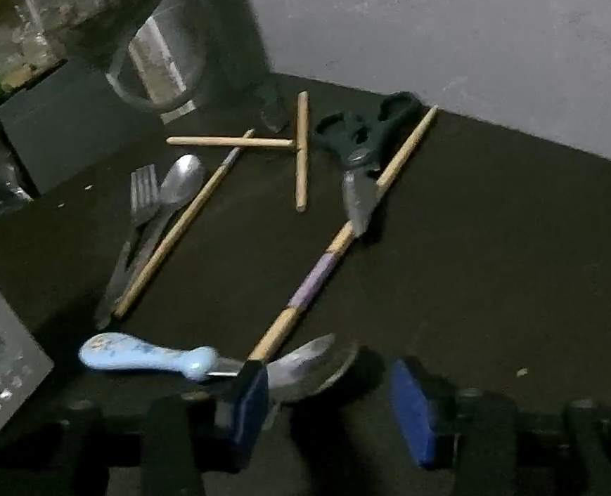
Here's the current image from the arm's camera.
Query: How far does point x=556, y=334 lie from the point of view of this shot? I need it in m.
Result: About 0.17 m.
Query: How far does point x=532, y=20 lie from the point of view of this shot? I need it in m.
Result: About 0.23 m.
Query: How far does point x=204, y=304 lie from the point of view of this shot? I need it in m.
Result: About 0.27 m.
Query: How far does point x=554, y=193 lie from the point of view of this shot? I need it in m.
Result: About 0.23 m.
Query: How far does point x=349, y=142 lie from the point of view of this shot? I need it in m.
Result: About 0.35 m.
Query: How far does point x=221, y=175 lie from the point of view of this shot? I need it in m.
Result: About 0.41 m.
